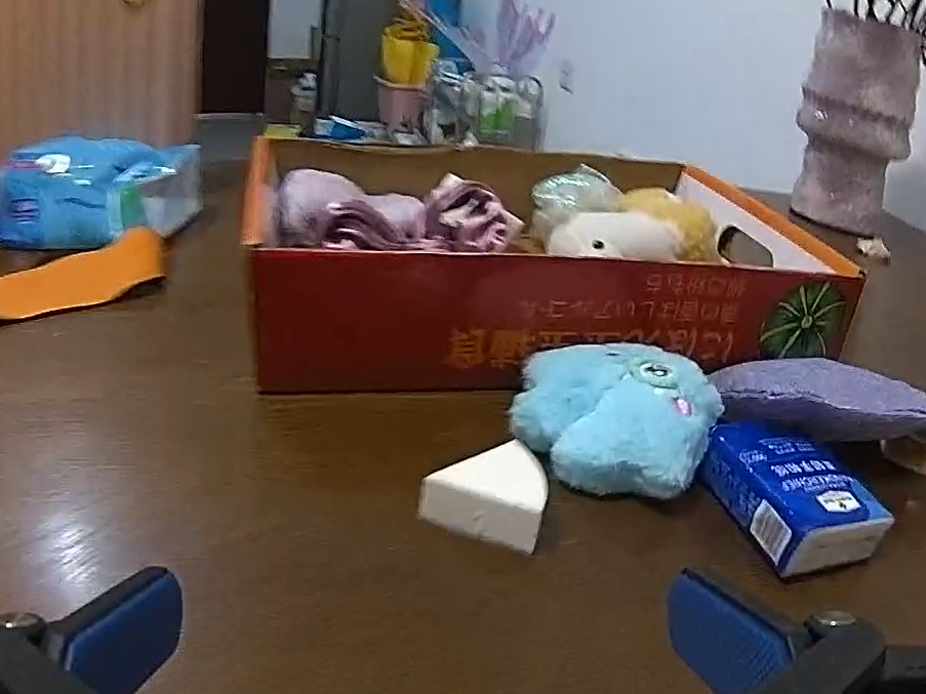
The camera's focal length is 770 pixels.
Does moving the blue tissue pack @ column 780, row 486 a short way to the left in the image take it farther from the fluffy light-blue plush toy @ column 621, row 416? No.
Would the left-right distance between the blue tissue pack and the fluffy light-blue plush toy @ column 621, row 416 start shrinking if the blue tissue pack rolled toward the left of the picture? Yes.
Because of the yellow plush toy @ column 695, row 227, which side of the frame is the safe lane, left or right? Left.
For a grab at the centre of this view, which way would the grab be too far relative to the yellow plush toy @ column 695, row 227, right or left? Left.
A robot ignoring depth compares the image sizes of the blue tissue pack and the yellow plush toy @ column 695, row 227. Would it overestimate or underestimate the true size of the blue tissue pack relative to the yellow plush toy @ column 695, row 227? Overestimate.
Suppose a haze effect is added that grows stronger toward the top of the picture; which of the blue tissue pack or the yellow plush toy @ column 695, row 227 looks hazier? The yellow plush toy.
